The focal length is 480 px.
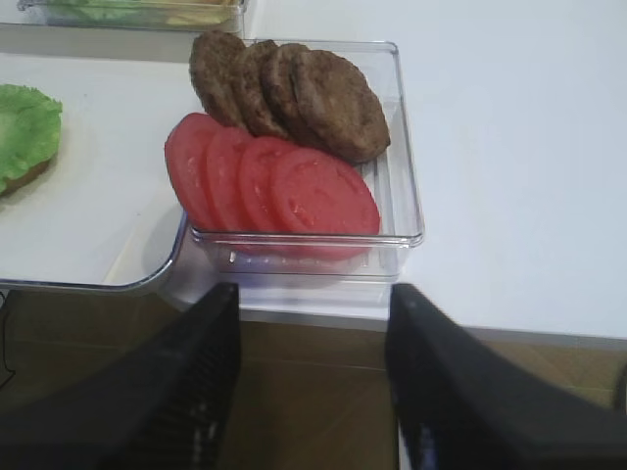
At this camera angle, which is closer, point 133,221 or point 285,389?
point 133,221

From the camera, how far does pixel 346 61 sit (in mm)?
364

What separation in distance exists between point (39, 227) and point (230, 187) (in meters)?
0.14

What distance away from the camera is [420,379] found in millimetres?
91

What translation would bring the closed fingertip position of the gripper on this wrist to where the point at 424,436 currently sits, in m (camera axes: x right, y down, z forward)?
(0.020, 0.015, -0.034)

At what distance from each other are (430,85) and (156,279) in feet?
0.93

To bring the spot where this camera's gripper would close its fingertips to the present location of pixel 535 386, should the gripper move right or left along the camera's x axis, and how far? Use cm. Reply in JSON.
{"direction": "right", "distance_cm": 3.3}

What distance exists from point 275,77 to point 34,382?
100.9 cm

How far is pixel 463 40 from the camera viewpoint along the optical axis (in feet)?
1.51

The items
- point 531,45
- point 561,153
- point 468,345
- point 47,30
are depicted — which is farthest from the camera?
point 531,45

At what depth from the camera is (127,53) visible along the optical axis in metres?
0.43

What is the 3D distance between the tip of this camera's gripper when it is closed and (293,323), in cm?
17.9

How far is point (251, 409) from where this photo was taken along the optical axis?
1.04 m

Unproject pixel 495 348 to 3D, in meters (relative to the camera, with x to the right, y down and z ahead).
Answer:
(0.110, 0.079, 0.296)

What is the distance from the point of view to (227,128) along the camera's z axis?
0.987 feet

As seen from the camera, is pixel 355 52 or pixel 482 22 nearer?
pixel 355 52

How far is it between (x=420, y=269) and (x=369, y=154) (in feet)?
0.29

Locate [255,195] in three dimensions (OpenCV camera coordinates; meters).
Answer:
(-0.036, -0.015, 0.281)

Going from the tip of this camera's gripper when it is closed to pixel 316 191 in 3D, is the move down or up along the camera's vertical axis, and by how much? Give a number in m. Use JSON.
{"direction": "up", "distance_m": 0.043}

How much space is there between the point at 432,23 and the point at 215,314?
0.46m

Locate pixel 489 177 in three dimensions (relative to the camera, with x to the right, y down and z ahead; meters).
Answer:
(0.128, -0.031, 0.356)

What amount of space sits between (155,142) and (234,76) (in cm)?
9.1

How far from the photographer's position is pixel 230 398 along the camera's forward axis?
112 mm

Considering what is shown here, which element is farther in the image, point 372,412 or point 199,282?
point 372,412

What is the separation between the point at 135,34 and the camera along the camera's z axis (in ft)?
1.38

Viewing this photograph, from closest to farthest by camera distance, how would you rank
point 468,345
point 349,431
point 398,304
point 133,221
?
point 468,345 → point 398,304 → point 133,221 → point 349,431

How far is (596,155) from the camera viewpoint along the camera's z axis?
37.2cm
